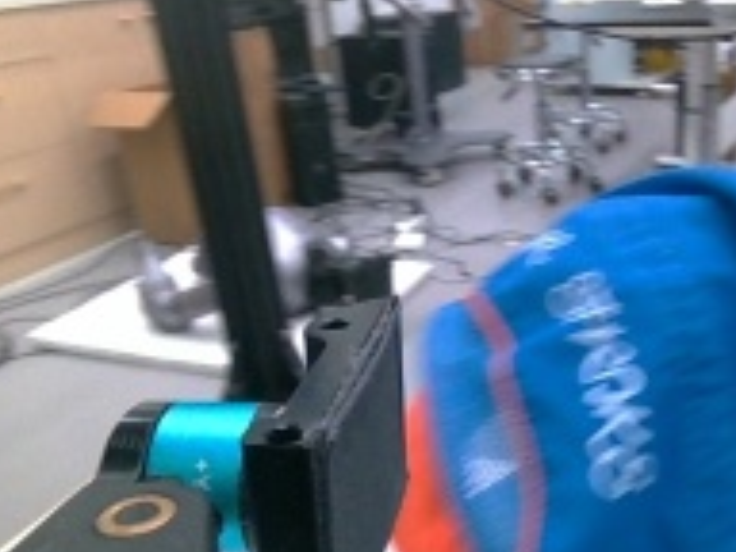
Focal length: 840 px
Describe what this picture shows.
A blurry view of a cluttered room shows a black and teal gripper part beside blue fabric with white lettering, with a cardboard box, cables and wheeled furniture behind.
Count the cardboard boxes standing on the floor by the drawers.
One cardboard box.
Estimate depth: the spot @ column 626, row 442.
Approximately 0.17 metres.
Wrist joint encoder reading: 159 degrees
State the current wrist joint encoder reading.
The wrist joint encoder reads 159 degrees.
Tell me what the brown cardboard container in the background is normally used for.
It is normally used for storing or shipping things.
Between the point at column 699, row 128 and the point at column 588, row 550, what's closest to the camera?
The point at column 588, row 550.
